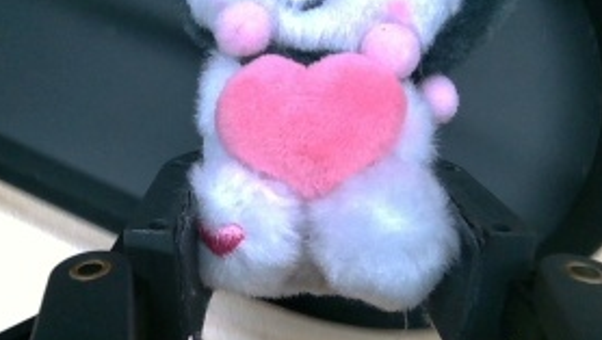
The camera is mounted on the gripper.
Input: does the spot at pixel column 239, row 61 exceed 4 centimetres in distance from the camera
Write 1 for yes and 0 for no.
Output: 1
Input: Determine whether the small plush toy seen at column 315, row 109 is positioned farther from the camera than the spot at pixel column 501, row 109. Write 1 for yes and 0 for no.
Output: 0
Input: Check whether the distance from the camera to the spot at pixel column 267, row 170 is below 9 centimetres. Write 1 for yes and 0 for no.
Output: 1
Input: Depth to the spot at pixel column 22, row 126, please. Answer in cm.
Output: The camera is 15.4 centimetres from the spot at pixel column 22, row 126.
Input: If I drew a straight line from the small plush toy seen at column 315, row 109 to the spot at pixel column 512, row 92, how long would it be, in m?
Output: Somewhere around 0.111 metres.
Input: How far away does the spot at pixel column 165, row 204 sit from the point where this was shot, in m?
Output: Somewhere near 0.081 metres.
